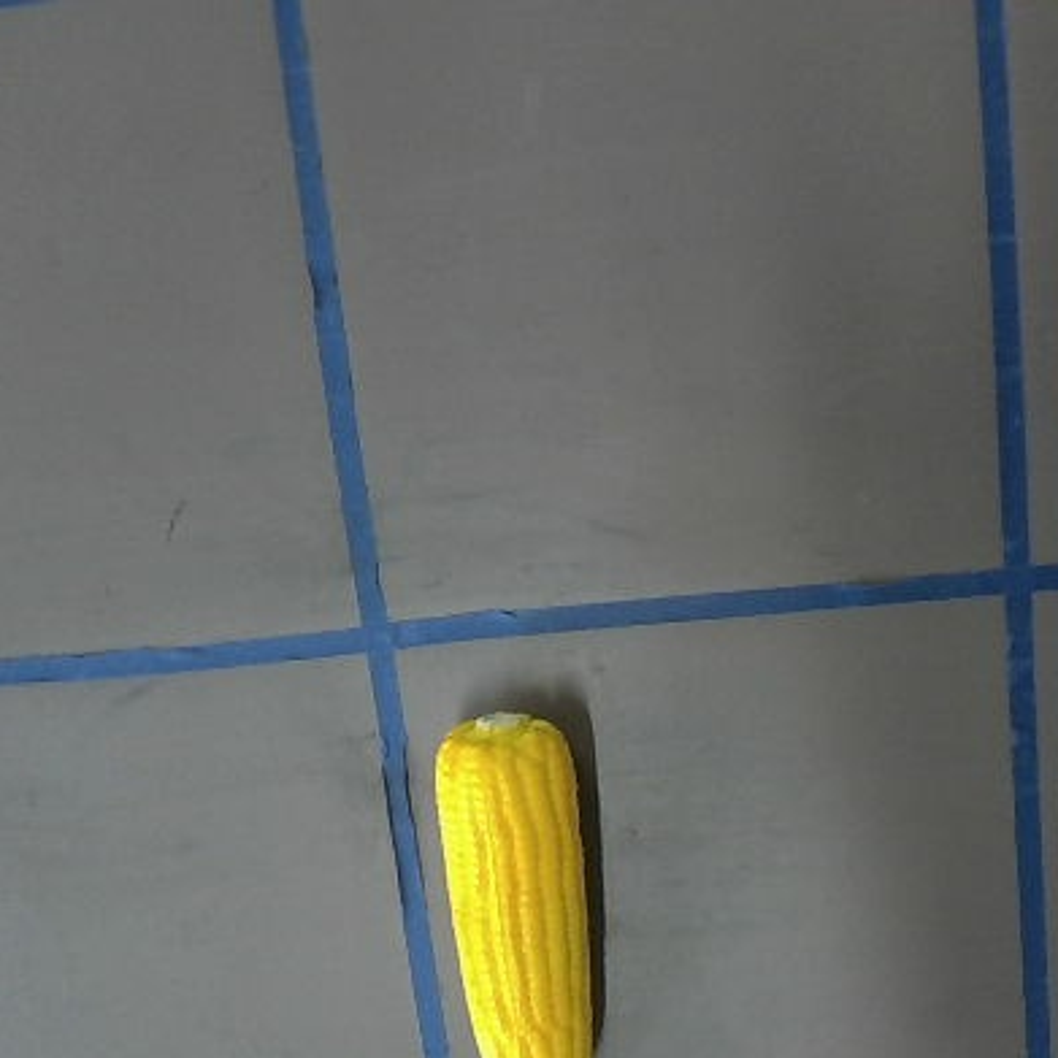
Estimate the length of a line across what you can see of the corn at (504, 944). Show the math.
Actual size ≈ 4.6 cm
Edges: (459, 949), (586, 937)
Size in pixels = √((586 − 459)² + (949 − 937)²) = 128 px
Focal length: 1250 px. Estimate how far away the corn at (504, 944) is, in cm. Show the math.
Distance = focal length × actual size ÷ size in pixels = 1250 × 4.6 ÷ 128 = 44.9 cm
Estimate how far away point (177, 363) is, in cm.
45.5
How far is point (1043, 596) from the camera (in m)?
0.461
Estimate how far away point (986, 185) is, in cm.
43.4
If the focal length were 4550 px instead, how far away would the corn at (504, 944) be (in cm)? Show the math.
Distance = focal length × actual size ÷ size in pixels = 4550 × 4.6 ÷ 128 = 163.5 cm
